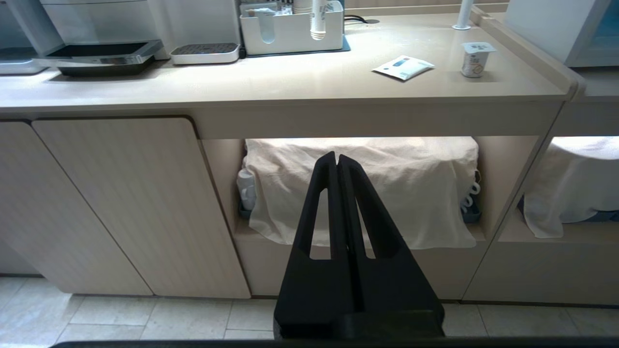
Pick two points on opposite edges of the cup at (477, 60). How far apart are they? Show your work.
Actual size ≈ 7.6 cm
Opposite edges: (477, 77), (479, 42)
Apparent size = sqrt((479 - 477)^2 + (77 - 42)^2) = 35 px
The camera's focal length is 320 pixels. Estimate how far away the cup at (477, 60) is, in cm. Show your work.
Depth = focal length * actual size / apparent size = 320 * 7.6 / 35 = 69.5 cm
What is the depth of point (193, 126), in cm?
72.9
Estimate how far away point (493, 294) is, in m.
1.156
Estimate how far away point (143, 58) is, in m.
0.802
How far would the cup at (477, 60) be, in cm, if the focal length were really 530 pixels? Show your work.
Depth = focal length * actual size / apparent size = 530 * 7.6 / 35 = 115.1 cm
